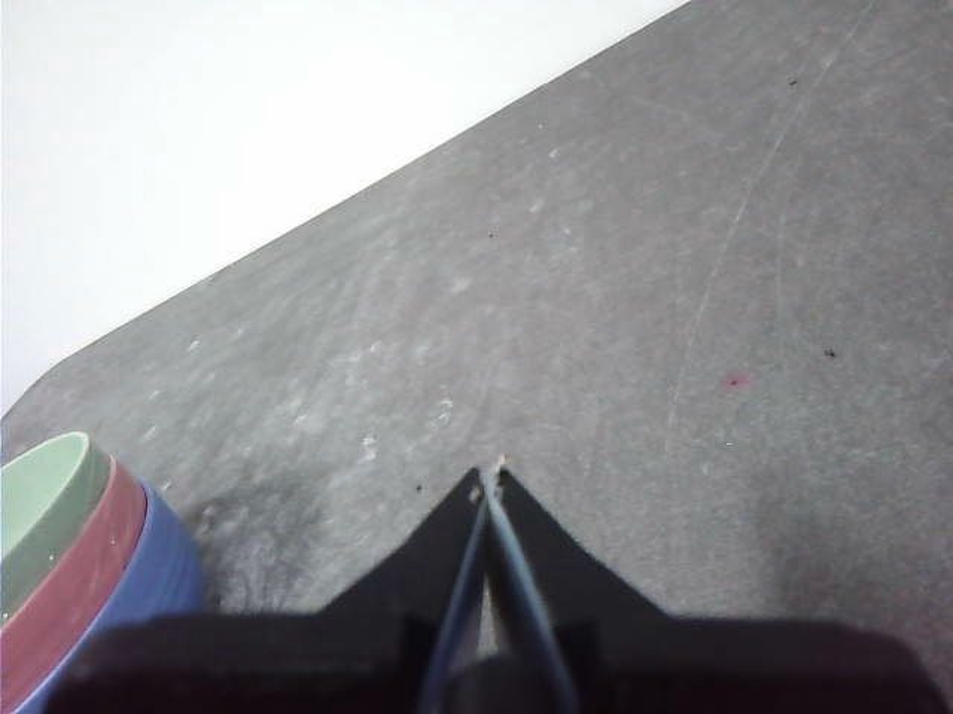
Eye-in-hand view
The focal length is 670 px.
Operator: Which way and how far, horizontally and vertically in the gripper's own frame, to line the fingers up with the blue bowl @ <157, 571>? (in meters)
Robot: The gripper should go 0.141 m to the left and 0.118 m down.
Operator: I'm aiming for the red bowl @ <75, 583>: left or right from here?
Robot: Left, no doubt.
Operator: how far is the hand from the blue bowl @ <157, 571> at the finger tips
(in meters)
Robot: Distance is 0.220 m.
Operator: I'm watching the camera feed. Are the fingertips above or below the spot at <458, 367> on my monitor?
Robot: In the image, the fingertips are below the spot at <458, 367>.
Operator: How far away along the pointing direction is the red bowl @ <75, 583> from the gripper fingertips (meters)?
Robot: That'd be 0.093 m.
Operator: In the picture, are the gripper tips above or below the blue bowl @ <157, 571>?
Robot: In the picture, the gripper tips are above the blue bowl @ <157, 571>.
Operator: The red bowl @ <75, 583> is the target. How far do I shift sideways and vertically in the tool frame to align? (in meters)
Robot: The alignment correction needed for the red bowl @ <75, 583> in the tool frame is 0.157 m to the left and 0.102 m down.
